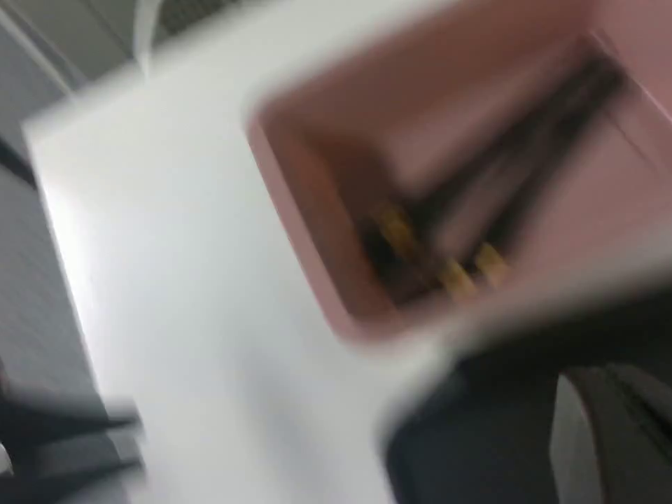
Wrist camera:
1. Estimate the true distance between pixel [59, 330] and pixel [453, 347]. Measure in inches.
Roughly 51.2 inches in a straight line.
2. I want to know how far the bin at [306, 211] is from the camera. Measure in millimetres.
Depth: 452 millimetres.
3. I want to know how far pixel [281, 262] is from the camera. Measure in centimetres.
51.9 centimetres, roughly.
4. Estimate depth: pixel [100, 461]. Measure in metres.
Around 0.349 metres.
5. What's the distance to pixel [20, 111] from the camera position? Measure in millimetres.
That's 1778 millimetres.
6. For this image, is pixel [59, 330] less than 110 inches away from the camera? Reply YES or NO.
YES.
